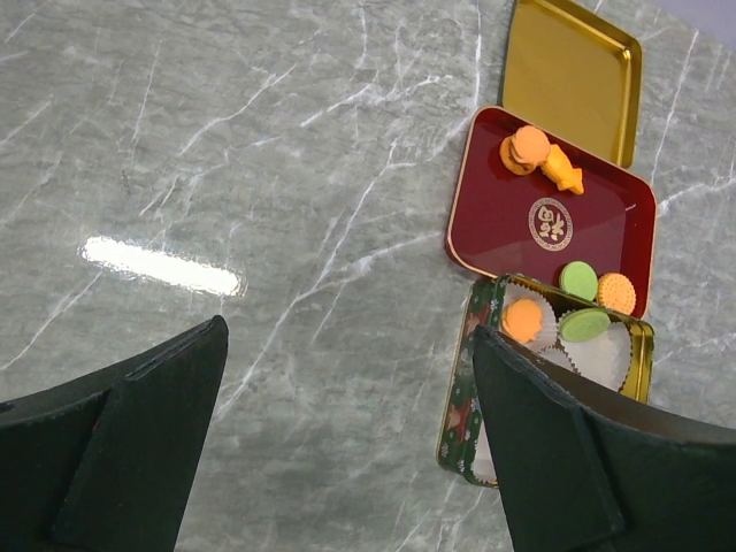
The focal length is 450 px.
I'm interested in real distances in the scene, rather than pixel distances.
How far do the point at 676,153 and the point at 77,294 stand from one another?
2.121 ft

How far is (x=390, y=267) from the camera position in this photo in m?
0.394

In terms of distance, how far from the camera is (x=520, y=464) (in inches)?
4.04

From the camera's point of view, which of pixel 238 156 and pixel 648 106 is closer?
pixel 238 156

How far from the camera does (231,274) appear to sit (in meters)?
0.349

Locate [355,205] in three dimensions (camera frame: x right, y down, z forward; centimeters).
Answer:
(-0.9, -6.4, 39.2)

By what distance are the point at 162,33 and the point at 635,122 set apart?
497 millimetres

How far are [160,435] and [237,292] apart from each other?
0.252 meters

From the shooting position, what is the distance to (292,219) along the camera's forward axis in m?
0.372

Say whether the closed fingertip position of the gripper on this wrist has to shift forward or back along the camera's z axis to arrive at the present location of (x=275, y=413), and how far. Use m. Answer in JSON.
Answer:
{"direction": "forward", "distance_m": 0.195}

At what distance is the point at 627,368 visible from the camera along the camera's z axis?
1.407 feet

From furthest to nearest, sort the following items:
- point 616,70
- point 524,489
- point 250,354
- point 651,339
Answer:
point 616,70 > point 651,339 > point 250,354 > point 524,489

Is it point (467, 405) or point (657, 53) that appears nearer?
point (467, 405)

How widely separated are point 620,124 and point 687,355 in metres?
0.273

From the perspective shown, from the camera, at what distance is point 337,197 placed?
388 mm

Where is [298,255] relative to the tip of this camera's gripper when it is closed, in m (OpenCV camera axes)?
(-0.050, -0.037, 0.220)

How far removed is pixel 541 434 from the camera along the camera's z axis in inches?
3.58

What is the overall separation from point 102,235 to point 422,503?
0.327m

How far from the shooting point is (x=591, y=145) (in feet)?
1.629

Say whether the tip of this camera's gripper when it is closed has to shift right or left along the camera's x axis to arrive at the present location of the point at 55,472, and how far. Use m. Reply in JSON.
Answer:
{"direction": "left", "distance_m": 0.042}

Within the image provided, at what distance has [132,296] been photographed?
0.324m

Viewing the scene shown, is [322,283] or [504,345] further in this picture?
[322,283]

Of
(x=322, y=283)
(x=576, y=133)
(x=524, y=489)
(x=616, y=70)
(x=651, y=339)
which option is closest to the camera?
(x=524, y=489)

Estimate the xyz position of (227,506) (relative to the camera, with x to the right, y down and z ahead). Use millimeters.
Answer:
(-101, 165, 324)

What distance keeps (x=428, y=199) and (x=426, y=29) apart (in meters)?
0.178

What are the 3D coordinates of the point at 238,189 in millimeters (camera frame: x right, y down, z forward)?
(-103, -72, 361)

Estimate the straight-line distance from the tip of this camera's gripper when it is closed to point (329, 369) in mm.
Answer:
223
